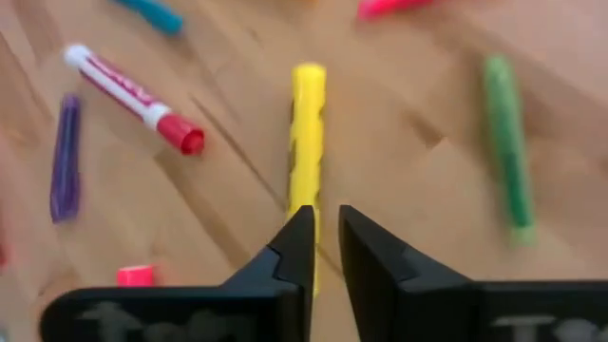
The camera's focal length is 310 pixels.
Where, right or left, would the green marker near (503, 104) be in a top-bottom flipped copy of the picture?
right
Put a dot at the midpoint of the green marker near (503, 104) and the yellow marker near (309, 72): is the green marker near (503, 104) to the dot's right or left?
right
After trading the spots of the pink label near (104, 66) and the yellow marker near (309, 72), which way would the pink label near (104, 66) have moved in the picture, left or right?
right
